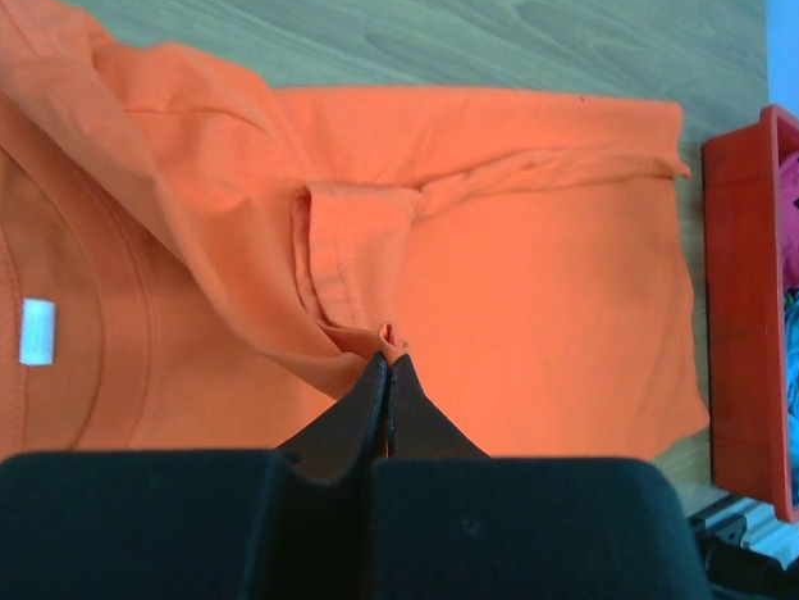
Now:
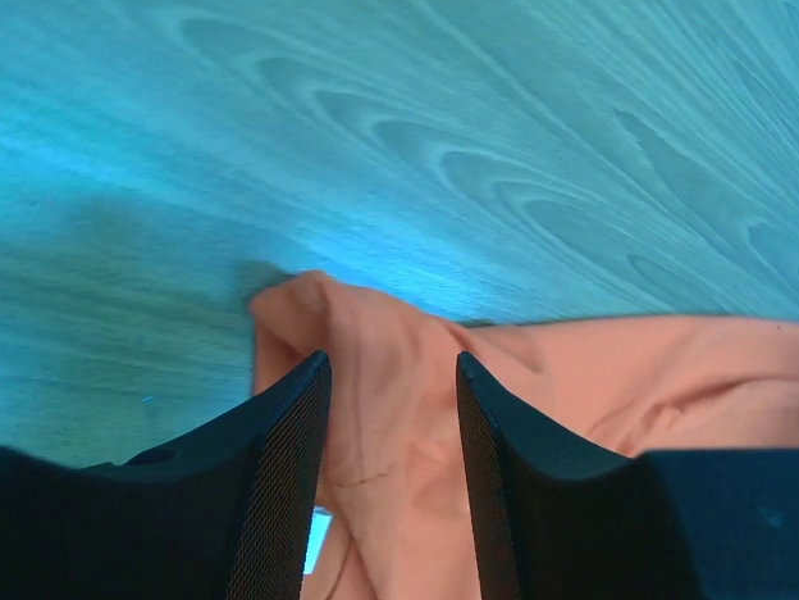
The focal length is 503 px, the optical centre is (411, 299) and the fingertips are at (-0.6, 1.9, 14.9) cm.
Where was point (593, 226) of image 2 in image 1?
[308, 7]
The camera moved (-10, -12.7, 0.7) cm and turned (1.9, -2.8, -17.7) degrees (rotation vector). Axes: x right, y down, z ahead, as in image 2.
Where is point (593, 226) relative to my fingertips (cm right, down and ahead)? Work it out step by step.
In image 1: (308, 7)
Lens distortion: small
Without the rotation = (308, 7) rotated by (-1.9, 2.8, 17.7) degrees = (423, 17)
Shift in y = 17 - 226 = -209 px
Pixels from centre = 17 - 299 = -282 px
Depth = (focal length * move down - pixels from centre * move ahead) / shift = (503 * (-12.7) - (-282) * 0.7) / (-209) = (-6388.1 - (-197.4)) / (-209) = -6190.7 / (-209) = 29.6 cm
Right of the camera = (x - centre x) * depth / focal length = (593 - 411) * 29.6 / 503 = 10.7 cm
Down from the camera = (y - centre y) * depth / focal length = (226 - 299) * 29.6 / 503 = -4.3 cm
From the fingertips = (right, down, depth) - fingertips = (10.7, -4.3, 29.6) - (-0.6, 1.9, 14.9) = (11.3, -6.2, 14.7) cm
If I closed now, would that point be between the fingertips? no
